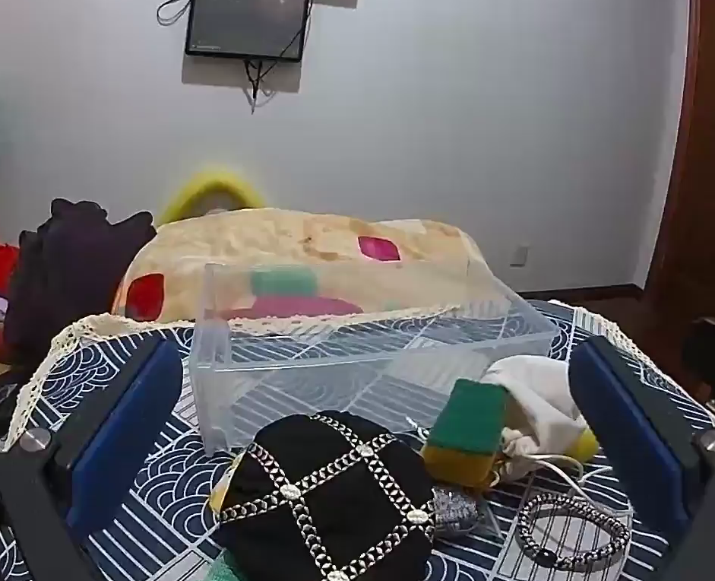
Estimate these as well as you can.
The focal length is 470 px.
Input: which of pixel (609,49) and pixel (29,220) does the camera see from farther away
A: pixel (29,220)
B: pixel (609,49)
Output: B
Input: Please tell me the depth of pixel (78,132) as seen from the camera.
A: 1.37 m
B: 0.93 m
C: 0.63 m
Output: A
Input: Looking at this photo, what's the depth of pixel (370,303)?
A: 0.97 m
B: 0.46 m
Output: B
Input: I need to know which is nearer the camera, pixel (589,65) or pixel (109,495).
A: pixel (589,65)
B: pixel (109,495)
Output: B
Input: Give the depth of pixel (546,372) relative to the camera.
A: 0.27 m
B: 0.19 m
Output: A
